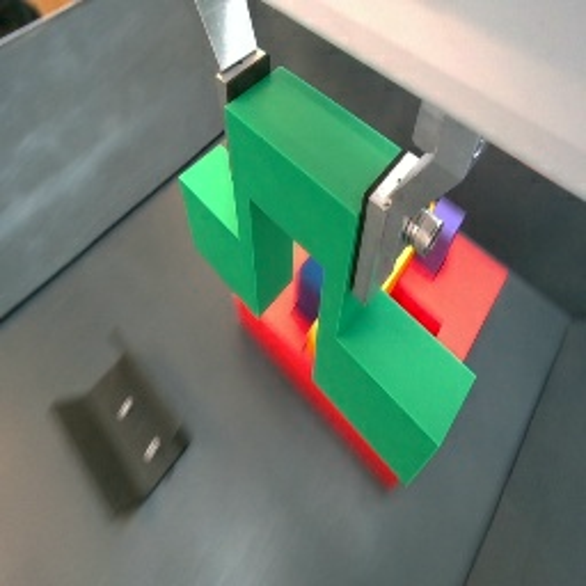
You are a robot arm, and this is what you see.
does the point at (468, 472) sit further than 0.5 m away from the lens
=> Nope
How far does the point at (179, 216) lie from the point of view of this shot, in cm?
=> 52.4 cm
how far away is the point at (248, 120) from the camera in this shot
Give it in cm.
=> 13.1 cm
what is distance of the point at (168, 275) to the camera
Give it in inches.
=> 19.0 in
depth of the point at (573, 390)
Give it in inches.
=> 15.5 in
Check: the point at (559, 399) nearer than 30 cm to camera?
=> Nope
